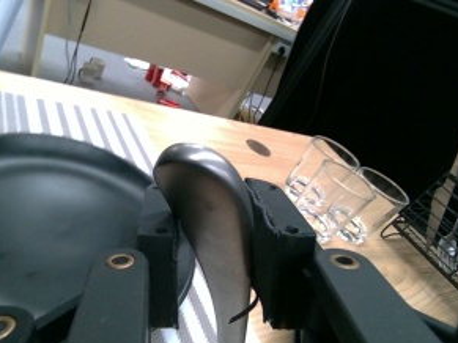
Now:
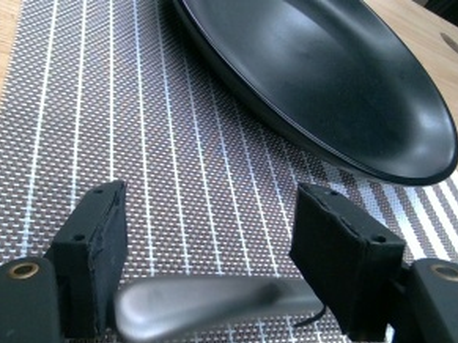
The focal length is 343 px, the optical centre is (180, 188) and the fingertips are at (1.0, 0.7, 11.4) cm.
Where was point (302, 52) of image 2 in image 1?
[63, 230]
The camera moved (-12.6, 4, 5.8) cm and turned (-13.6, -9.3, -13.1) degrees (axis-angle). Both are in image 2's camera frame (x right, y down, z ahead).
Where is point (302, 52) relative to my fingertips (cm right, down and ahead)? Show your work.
In image 1: (63, 230)
Lens distortion: small
With the camera's turn undone = (63, 230) rotated by (13.6, 9.3, 13.1) degrees = (125, 128)
Disparity in x = 125 - 302 = -177 px
Pixels from centre = 125 - 180 = -55 px
Depth = (focal length * move right - pixels from centre * move ahead) / disparity = (343 * (-12.6) - (-55) * 5.8) / (-177) = (-4321.8 - (-319)) / (-177) = -4002.8 / (-177) = 22.6 cm
Right of the camera = (x - centre x) * depth / focal length = (302 - 180) * 22.6 / 343 = 8.0 cm
Down from the camera = (y - centre y) * depth / focal length = (52 - 188) * 22.6 / 343 = -9.0 cm
From the fingertips = (right, down, depth) - fingertips = (8.0, -9.0, 22.6) - (1.0, 0.7, 11.4) = (7.0, -9.7, 11.2) cm
Would closing now pinch that exact spot? no
